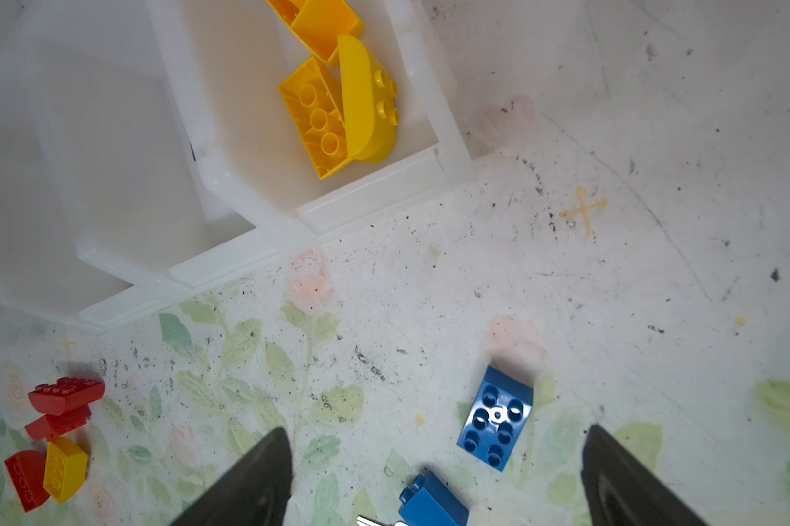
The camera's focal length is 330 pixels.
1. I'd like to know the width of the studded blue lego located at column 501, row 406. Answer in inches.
About 1.3 inches.
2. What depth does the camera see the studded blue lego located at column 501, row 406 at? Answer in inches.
About 7.8 inches.
